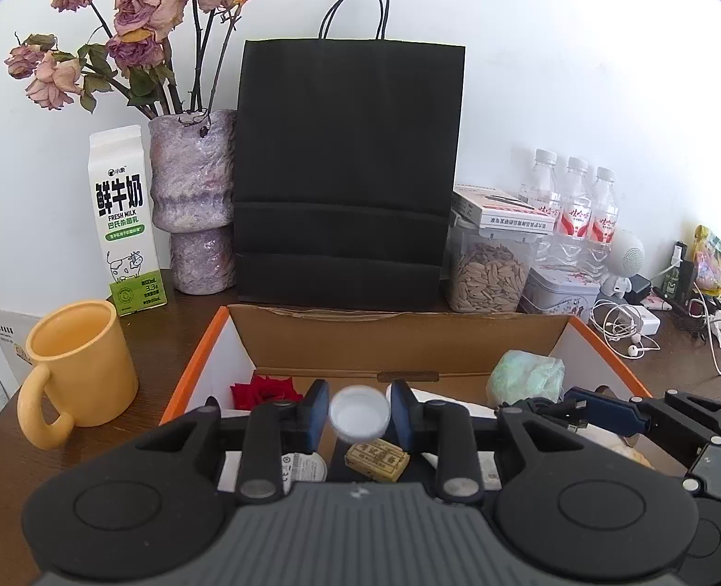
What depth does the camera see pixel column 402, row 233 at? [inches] 15.6
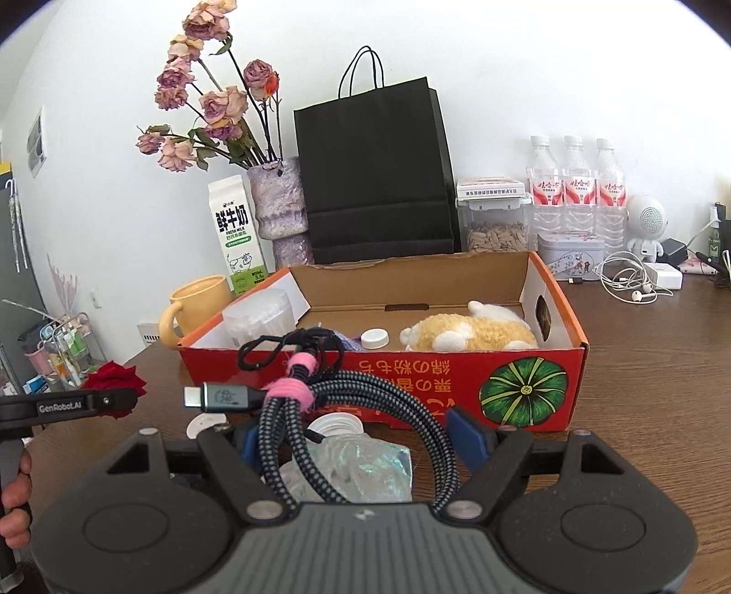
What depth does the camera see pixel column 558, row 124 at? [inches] 17.4
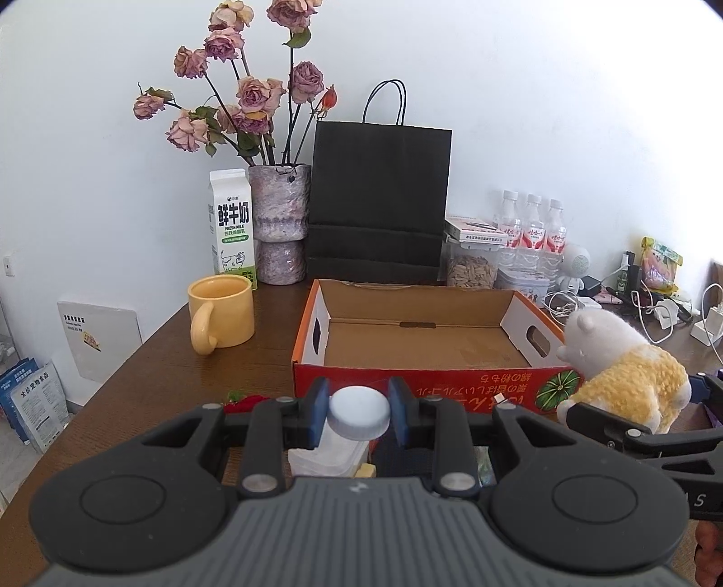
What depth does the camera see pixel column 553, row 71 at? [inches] 21.7
